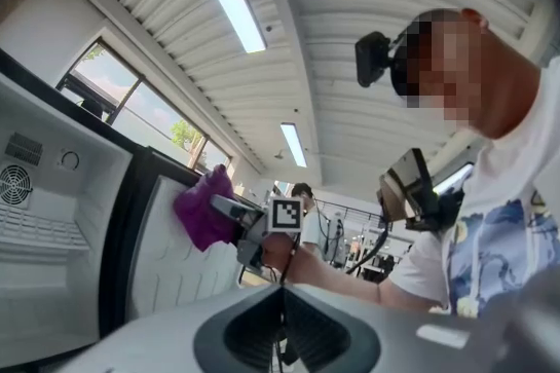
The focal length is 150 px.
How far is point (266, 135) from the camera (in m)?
2.803
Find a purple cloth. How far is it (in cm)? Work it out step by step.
Pixel: (207, 226)
Edges: (196, 184), (230, 242)
Size in pixels = √((230 − 196)² + (242 − 184)²) = 67 px
Actual size ≈ 13.3 cm
Distance = focal length × actual size ÷ size in pixels = 150 × 13.3 ÷ 67 = 29.8 cm
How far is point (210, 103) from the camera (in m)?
2.216
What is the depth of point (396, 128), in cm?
157.1
